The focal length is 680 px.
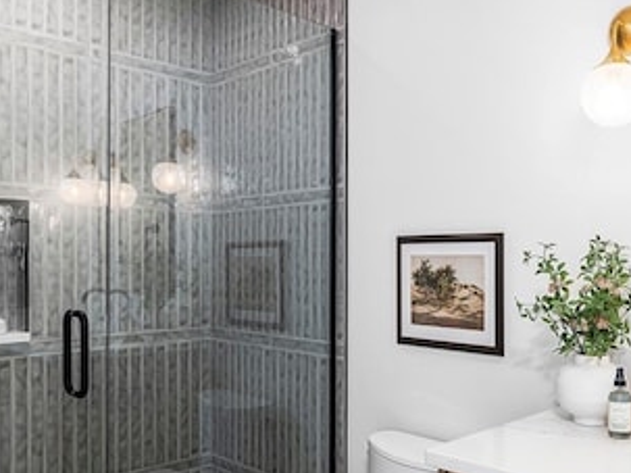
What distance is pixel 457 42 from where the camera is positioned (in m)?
2.04

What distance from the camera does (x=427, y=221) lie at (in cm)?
211

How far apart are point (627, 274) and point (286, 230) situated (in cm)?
121

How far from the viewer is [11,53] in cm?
226

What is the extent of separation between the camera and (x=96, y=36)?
2433 millimetres

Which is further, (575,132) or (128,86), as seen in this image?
(128,86)

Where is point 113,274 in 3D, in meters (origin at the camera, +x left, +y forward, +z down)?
(0.59, 2.19, 0.12)

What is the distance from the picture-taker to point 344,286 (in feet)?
7.98

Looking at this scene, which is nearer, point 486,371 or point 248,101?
point 486,371

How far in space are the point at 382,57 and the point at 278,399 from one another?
1217 mm

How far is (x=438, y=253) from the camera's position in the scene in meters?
2.06

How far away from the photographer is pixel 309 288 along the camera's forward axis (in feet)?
7.92

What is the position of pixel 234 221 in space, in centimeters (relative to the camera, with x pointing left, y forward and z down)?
(25, 232, -4)

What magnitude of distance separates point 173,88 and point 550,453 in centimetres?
163

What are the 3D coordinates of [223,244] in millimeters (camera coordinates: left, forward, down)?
(282, 2292, 31)

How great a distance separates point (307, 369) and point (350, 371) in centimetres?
15

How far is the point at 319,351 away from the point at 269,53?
105 centimetres

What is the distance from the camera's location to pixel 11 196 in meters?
2.18

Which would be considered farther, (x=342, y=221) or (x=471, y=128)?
(x=342, y=221)

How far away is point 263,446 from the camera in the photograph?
237 centimetres

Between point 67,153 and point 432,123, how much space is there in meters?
1.10
